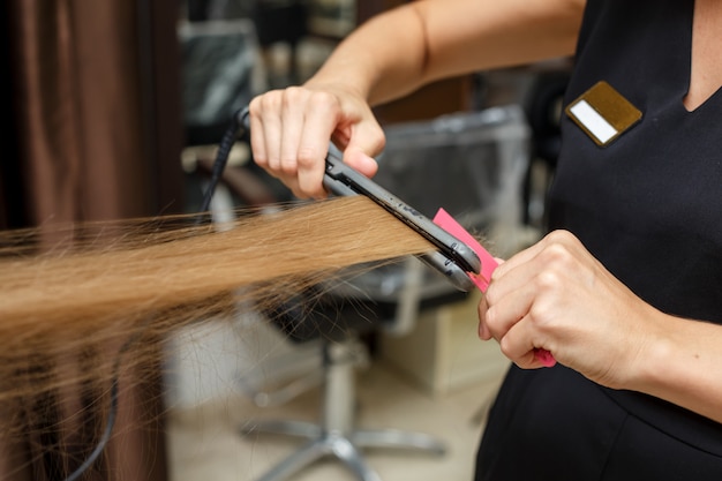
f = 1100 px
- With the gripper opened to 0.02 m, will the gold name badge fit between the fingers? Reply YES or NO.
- NO
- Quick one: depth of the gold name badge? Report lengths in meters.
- 0.851 m
